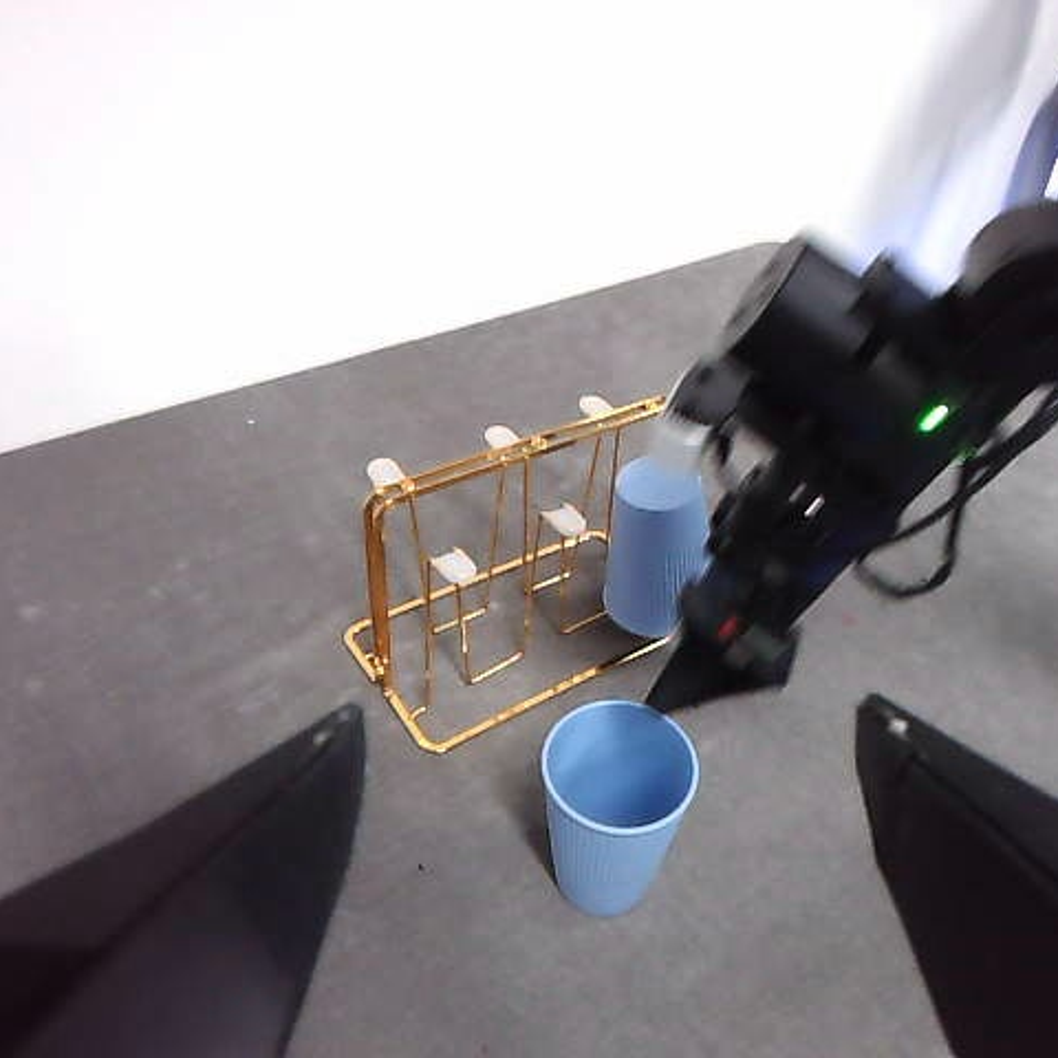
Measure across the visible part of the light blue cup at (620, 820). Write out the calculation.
Physical size ≈ 12.2 cm
Edges: (620, 702), (620, 913)
Apparent size = 913 − 702 = 211 px
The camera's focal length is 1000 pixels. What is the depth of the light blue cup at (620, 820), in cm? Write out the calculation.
Distance = focal length × physical size ÷ apparent size = 1000 × 12.2 ÷ 211 = 57.8 cm
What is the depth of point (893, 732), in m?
0.12
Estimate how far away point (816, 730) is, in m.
0.69
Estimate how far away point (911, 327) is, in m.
0.40
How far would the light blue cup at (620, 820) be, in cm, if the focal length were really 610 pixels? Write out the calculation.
Distance = focal length × physical size ÷ apparent size = 610 × 12.2 ÷ 211 = 35.3 cm
